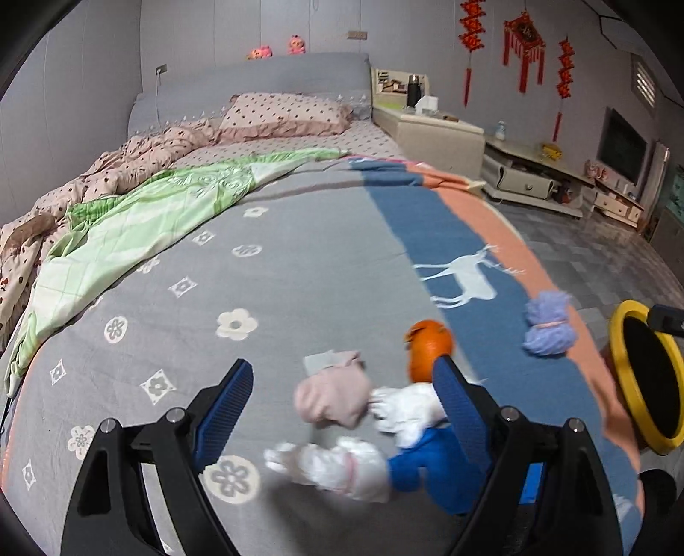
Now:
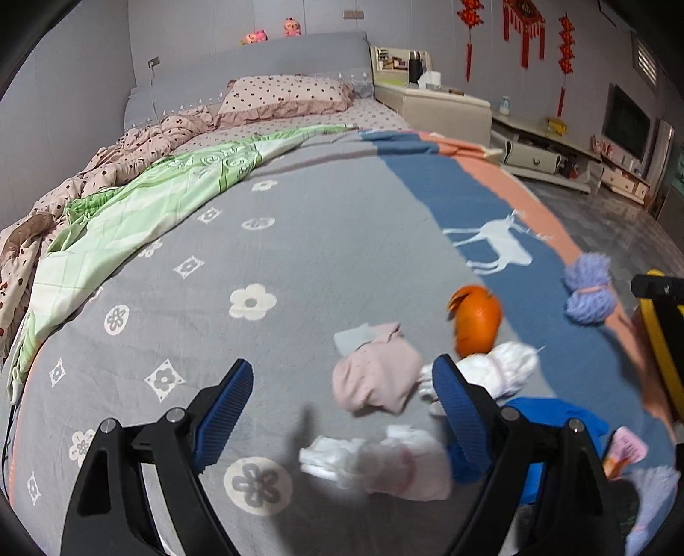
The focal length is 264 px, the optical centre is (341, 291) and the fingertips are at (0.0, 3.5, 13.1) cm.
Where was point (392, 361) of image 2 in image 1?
[344, 384]
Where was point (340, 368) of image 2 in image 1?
[302, 387]
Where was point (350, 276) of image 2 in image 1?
[323, 306]
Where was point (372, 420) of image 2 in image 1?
[330, 431]
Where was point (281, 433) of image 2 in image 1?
[253, 437]
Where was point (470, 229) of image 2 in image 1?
[439, 264]
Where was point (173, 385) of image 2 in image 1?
[165, 392]
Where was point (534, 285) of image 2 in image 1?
[494, 318]
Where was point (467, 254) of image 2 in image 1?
[432, 289]
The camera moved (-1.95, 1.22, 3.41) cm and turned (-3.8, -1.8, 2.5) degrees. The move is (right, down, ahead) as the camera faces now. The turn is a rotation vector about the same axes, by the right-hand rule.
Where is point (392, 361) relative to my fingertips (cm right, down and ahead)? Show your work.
Same point in image 1: (344, 384)
Lens distortion: small
Corrected for the turn = (344, 384) rotated by (3.8, 1.8, -2.5) degrees = (356, 364)
Parallax in x = 356 - 392 = -36 px
Pixels from centre = 356 - 341 = 15 px
Depth = (focal length · move right - pixels from centre · move ahead) / parallax = (264 · (-1.95) - 15 · 3.41) / (-36) = (-514.8 - 51.15) / (-36) = -565.95 / (-36) = 15.7 cm
Right of the camera ≈ 3.1 cm
Down from the camera ≈ 4.3 cm
From the fingertips = (right, down, depth) - fingertips = (3.1, 4.3, 15.7) - (0.0, 3.5, 13.1) = (3.1, 0.8, 2.6) cm
Would closing now pinch that exact spot? no
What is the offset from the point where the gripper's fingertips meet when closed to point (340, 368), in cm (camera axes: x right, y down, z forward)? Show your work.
Same point in image 1: (302, 387)
Lens distortion: too large to triangulate
Depth ≈ 15.2 cm
Right of the camera = (x - centre x) · depth / focal length = (340 - 341) · 15.2 / 264 = -0.1 cm
Down from the camera = (y - centre y) · depth / focal length = (368 - 291) · 15.2 / 264 = 4.4 cm
From the fingertips = (right, down, depth) - fingertips = (-0.1, 4.4, 15.2) - (0.0, 3.5, 13.1) = (-0.1, 0.9, 2.1) cm
Would closing now pinch that exact spot? no
